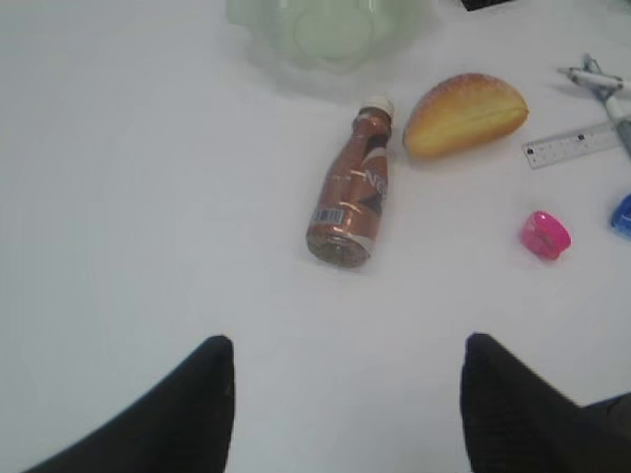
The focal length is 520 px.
Is the bottle located at [348, 215] to the left or right of the pink pencil sharpener located at [544, 236] in the image? left
What 3D move in camera directions (left/right, up/down, forward/back) takes the bread located at [471, 110] to the position of the bottle located at [348, 215]? Give it in cm. left: 11.0 cm; down: 9.5 cm; back: 4.4 cm
Where is the bread located at [471, 110] vertically in the frame compared to the pink pencil sharpener located at [544, 236], up or down? up
